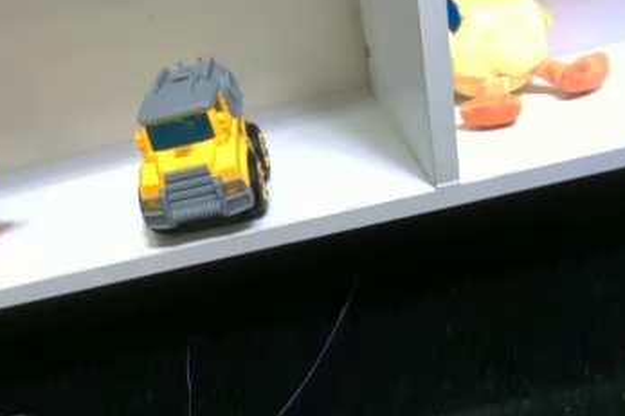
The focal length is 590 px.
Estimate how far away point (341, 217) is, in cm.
30.2
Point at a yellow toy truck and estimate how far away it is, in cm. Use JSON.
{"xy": [204, 175], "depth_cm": 28.1}
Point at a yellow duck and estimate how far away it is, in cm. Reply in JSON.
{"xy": [501, 58], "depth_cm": 33.7}
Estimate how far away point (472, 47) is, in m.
0.339
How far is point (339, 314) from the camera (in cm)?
38.3
